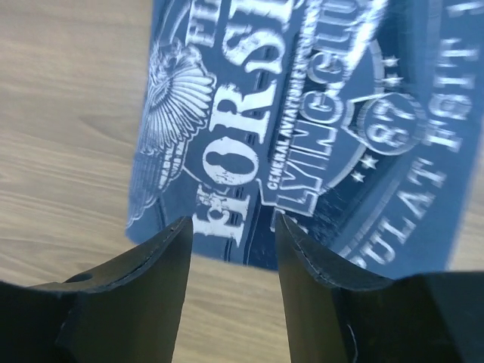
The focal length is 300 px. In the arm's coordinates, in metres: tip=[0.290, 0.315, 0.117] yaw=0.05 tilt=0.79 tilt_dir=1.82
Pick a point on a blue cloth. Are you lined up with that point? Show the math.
Blue cloth: pixel (330, 113)
Where the gripper would land if lowered straight down: (252, 202)
Gap right in the picture ~ 0.050 m
Gap up in the picture ~ 0.058 m
Picture right, in the arm's axes = (cos(yaw), sin(yaw)) = (cos(0.05), sin(0.05)) = (0.999, 0.050)
Picture up, in the arm's axes = (-sin(yaw), cos(yaw)) = (-0.050, 0.999)
Move = gap right * picture right + gap up * picture up = 0.050 * (0.999, 0.050) + 0.058 * (-0.050, 0.999) = (0.047, 0.060) m
Target = tip + move = (0.290, 0.315) + (0.047, 0.060) = (0.337, 0.375) m
Distance to move = sqrt(0.047**2 + 0.060**2) = 0.076 m
Lined up (within 0.02 m)? 0.076 >= 0.02, so no
